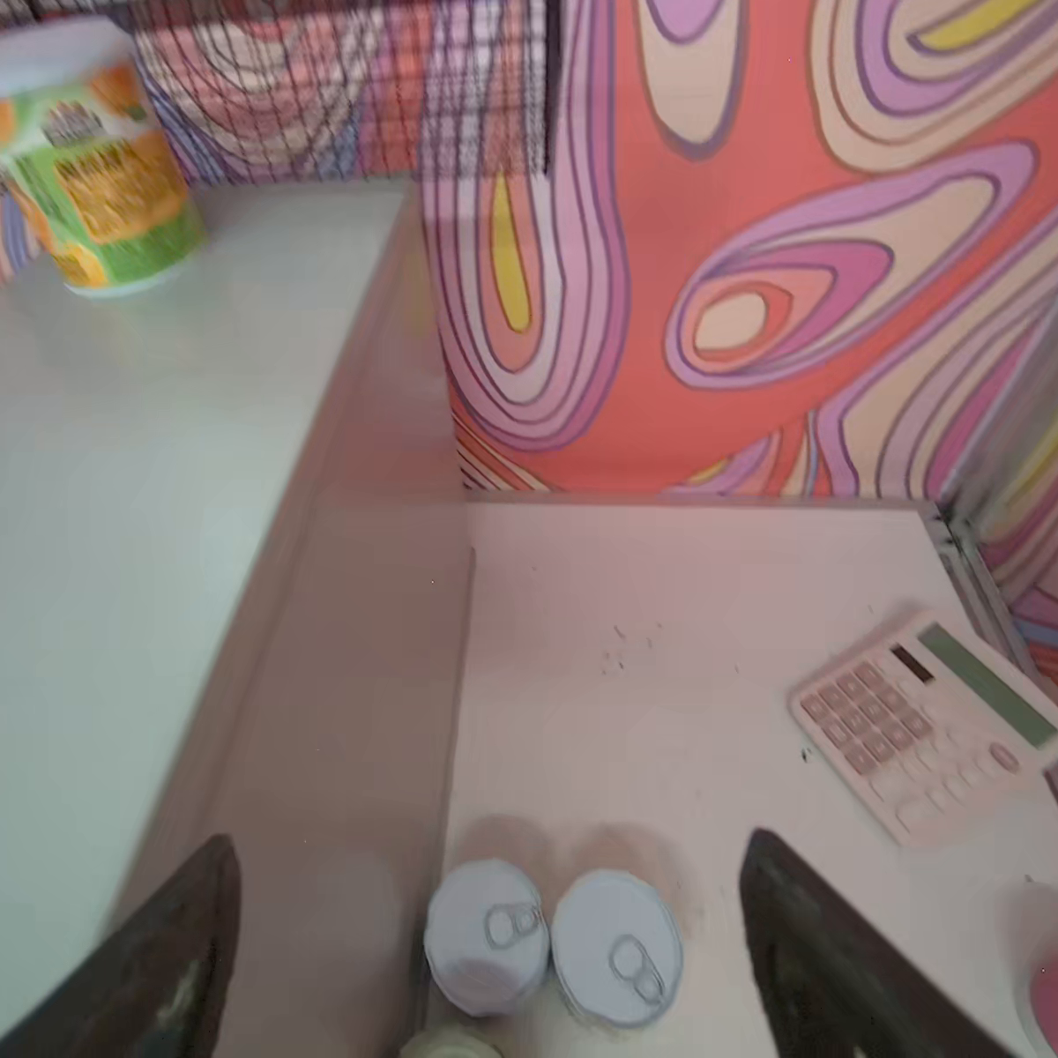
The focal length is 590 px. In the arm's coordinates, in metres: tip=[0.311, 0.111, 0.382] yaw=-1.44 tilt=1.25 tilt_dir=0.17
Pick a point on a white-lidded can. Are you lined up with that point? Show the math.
White-lidded can: pixel (488, 938)
Spot straight below the gripper: (487, 906)
Offset right in the image ≈ -0.025 m
Offset up in the image ≈ 0.055 m, after correcting for the viewing angle (in raw pixels, the point is below the landing spot)
Image right, in the arm's axes = (cos(yaw), sin(yaw)) = (cos(-1.44), sin(-1.44)) = (0.130, -0.991)
Image up, in the arm's axes = (-sin(yaw), cos(yaw)) = (0.991, 0.130)
Move = offset right × image right + offset up × image up = -0.025 × (0.130, -0.991) + 0.055 × (0.991, 0.130) = (0.051, 0.032) m
New position = tip + move = (0.311, 0.111) + (0.051, 0.032) = (0.362, 0.143) m
Length of the move = √(0.051² + 0.032²) = 0.060 m
Lined up (within 0.02 m)? 0.060 ≥ 0.02, so no
